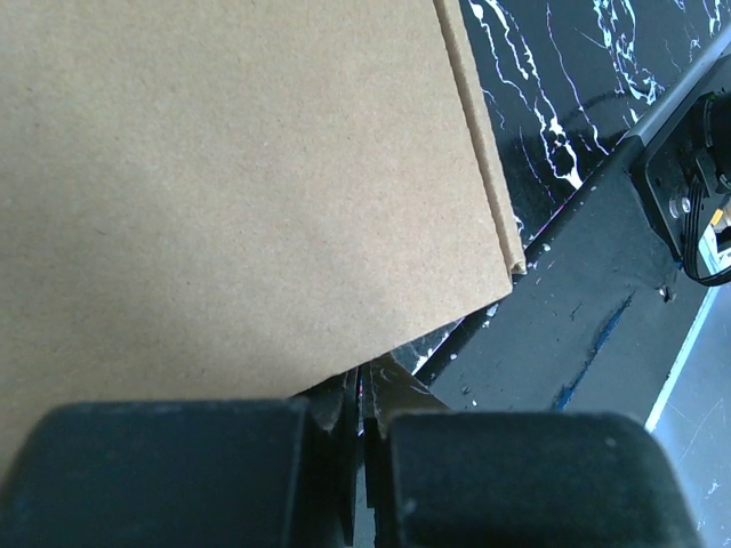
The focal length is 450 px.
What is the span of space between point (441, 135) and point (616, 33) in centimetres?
25.0

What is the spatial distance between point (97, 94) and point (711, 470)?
36.3 cm

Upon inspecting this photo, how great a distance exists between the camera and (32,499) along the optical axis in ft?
0.104

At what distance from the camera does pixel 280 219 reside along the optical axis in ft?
0.276

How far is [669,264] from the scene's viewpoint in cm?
27.3

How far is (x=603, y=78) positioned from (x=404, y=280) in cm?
24.1

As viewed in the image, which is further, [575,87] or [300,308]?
[575,87]

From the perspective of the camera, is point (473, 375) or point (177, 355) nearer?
point (177, 355)

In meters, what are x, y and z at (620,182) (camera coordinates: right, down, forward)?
(0.146, -0.055, 0.255)

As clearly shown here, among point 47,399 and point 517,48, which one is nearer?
point 47,399

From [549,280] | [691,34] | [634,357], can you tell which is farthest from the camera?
[691,34]

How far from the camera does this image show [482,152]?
0.108m

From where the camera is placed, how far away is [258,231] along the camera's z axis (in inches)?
3.24

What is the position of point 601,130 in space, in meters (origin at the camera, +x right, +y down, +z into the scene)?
(0.134, -0.085, 0.253)

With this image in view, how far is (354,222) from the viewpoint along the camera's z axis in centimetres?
9.1

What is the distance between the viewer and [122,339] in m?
0.072

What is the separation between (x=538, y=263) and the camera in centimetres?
20.9

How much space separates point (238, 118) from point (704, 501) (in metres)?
0.337

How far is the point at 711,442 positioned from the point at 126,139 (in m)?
0.355

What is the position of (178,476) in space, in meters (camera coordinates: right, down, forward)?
(-0.014, 0.015, 0.032)

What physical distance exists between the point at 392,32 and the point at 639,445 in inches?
3.65

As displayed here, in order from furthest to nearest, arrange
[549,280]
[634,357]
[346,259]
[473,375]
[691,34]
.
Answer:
1. [691,34]
2. [634,357]
3. [549,280]
4. [473,375]
5. [346,259]

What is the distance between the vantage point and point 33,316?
0.067m
